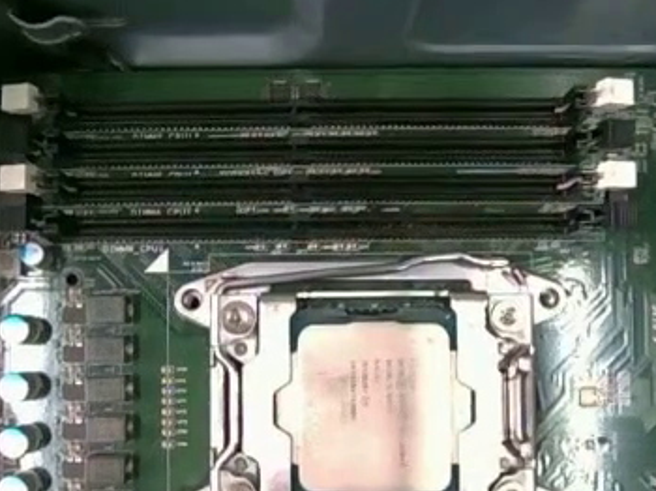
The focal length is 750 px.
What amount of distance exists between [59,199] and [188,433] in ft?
0.227

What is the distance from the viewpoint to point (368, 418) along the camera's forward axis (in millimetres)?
185

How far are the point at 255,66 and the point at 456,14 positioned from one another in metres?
0.056

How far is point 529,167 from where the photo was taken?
0.202m

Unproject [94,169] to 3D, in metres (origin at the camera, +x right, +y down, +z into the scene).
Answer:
(-0.062, -0.020, 0.197)

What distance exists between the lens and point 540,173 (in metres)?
0.201

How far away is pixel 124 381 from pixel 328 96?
92 millimetres

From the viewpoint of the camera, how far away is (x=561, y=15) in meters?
0.186

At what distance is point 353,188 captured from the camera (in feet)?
0.654

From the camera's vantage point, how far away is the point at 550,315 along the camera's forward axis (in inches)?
7.79

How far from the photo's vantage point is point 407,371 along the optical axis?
0.187 meters

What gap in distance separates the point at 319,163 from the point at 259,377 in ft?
0.192

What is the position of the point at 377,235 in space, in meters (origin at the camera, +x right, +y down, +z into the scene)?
(0.013, -0.002, 0.198)

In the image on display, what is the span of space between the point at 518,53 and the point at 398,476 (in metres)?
0.114

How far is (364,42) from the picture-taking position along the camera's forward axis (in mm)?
197

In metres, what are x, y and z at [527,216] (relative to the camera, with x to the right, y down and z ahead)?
(0.052, -0.007, 0.198)

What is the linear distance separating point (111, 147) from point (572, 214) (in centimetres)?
12.1

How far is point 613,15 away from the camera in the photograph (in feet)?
0.612
